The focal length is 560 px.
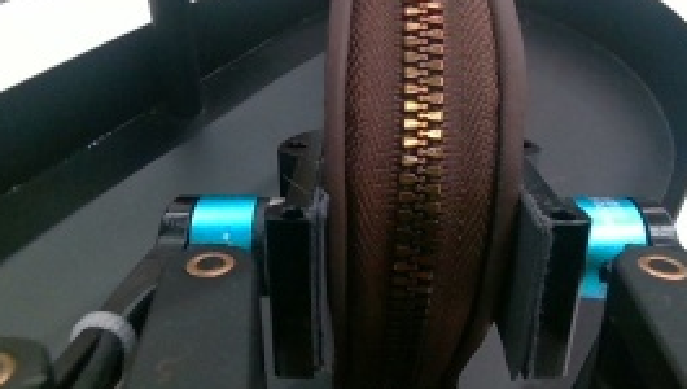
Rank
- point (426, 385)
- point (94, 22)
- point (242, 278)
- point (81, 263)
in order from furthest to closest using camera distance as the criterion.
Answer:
1. point (94, 22)
2. point (81, 263)
3. point (426, 385)
4. point (242, 278)

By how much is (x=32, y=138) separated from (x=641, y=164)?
0.188 m

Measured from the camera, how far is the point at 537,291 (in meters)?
0.076

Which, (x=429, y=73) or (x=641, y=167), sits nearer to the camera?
(x=429, y=73)

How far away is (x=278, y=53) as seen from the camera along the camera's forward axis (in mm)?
215

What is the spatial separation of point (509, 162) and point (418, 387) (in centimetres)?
4.0

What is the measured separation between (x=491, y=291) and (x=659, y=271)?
25 millimetres

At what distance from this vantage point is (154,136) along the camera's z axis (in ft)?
0.593

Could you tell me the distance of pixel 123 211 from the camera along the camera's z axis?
162 mm

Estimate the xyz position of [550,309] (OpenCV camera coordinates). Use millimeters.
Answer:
(28, 16, 77)

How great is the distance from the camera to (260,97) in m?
0.199

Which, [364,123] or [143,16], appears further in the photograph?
[143,16]

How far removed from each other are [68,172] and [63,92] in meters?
0.024

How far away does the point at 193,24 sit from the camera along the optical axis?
170 mm

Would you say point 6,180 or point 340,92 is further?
point 6,180

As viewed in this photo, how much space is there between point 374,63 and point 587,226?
37 millimetres

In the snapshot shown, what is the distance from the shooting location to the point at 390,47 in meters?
0.080

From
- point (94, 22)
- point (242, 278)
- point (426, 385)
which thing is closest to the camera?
point (242, 278)

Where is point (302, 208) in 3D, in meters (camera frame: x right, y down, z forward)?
(-0.006, 0.002, 0.081)

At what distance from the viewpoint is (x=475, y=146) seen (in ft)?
0.260

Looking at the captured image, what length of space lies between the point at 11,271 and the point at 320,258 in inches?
4.11

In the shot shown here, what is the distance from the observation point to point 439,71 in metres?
0.079

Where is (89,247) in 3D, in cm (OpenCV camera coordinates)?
(-6.8, 1.4, 15.3)
